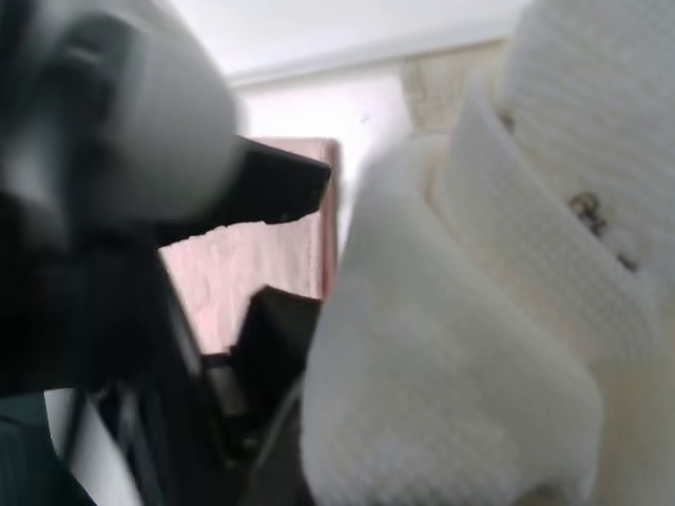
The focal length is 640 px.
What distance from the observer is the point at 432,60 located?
0.657ft

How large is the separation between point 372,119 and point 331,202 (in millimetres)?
39

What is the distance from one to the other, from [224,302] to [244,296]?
21 millimetres

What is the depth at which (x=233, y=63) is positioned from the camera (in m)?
0.284

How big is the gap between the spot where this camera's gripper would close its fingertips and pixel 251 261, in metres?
0.181

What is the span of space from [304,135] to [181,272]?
135 millimetres

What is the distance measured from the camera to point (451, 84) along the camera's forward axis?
19.6 cm

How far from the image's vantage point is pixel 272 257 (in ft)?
0.917

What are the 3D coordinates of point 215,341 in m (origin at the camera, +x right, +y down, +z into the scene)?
(-0.065, 0.044, 0.336)

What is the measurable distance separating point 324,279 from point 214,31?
0.126 meters

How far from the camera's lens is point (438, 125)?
20.3cm

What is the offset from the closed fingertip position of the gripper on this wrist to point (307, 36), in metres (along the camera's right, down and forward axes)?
(-0.015, -0.113, 0.123)

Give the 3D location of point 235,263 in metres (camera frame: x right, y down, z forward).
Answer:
(-0.050, 0.003, 0.307)

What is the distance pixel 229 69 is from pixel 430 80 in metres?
0.118

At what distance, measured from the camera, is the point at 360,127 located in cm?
23.0

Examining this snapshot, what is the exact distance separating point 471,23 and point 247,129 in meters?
0.128

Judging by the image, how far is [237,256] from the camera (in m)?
0.304

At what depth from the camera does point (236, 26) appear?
0.904 ft

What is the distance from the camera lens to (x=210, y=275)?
12.98 inches

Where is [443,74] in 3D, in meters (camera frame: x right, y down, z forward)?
(0.032, -0.056, 0.198)
